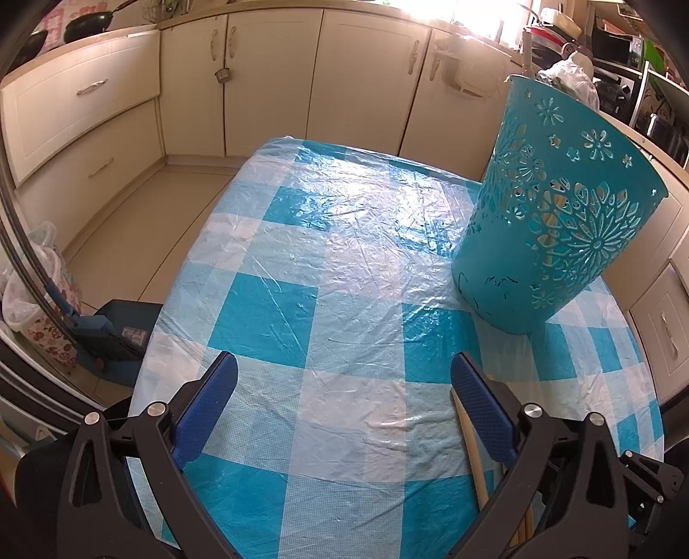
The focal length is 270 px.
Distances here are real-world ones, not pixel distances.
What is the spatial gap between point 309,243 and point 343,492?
6.38 inches

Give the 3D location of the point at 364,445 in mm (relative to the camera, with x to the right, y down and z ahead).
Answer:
(11, 80, 109)

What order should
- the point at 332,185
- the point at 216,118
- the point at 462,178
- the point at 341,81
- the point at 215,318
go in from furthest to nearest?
the point at 216,118
the point at 341,81
the point at 462,178
the point at 332,185
the point at 215,318

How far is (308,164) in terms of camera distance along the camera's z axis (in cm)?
27.3

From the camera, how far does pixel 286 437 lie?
106 millimetres

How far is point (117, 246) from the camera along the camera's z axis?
0.682 metres

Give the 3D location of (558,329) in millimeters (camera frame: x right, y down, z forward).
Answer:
(196, 46, 179)

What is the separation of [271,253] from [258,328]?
61 mm

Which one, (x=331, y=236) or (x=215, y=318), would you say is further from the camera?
(x=331, y=236)

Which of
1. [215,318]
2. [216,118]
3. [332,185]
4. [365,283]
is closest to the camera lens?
[215,318]

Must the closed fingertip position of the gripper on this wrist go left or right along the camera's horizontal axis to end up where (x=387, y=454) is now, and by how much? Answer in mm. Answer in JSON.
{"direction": "right", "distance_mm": 22}

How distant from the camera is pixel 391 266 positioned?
193 mm

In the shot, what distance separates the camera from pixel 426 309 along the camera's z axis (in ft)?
0.565

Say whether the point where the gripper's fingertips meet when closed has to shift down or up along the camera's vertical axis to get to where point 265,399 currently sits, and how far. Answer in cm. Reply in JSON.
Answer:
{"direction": "down", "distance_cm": 2.4}

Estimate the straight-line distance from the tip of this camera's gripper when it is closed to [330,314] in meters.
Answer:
0.031

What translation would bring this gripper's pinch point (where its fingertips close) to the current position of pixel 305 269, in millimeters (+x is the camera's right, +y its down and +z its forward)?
(-24, -41, 46)

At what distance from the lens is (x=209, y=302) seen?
0.146 metres

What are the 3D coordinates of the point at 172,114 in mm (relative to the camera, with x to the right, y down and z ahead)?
(-757, -738, 829)

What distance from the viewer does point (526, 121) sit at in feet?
0.311

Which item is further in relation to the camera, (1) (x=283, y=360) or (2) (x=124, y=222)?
(2) (x=124, y=222)

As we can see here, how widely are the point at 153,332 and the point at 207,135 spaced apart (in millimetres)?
1147

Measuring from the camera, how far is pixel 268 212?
20.9 cm

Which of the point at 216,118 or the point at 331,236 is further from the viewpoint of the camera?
the point at 216,118

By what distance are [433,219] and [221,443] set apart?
0.819ft

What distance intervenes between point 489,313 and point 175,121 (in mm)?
1324

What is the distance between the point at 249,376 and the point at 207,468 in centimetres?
5.4

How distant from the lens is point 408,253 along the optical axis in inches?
8.14
